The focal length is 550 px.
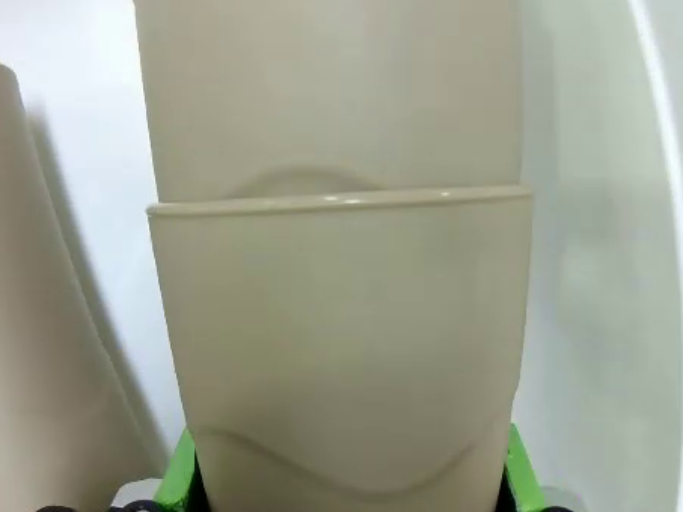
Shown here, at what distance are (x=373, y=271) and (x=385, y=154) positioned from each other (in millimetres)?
17

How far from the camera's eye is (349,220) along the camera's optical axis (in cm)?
7.3

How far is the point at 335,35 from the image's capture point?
71 millimetres

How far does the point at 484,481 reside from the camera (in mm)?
96

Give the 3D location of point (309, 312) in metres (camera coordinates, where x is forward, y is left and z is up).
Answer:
(0.077, 0.005, -0.008)

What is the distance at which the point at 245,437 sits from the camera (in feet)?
0.280

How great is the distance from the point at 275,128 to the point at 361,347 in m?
0.034

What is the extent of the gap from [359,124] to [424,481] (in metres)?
0.060

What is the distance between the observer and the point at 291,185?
0.075 m

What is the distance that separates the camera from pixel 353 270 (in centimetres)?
7.5

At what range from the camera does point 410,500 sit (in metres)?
0.087

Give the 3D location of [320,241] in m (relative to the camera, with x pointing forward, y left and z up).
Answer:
(0.074, 0.003, 0.002)

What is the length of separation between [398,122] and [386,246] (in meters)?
0.018

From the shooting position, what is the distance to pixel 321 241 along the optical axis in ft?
0.242

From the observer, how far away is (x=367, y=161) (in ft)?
0.245

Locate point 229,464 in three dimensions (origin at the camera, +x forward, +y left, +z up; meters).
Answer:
(0.089, 0.020, -0.037)
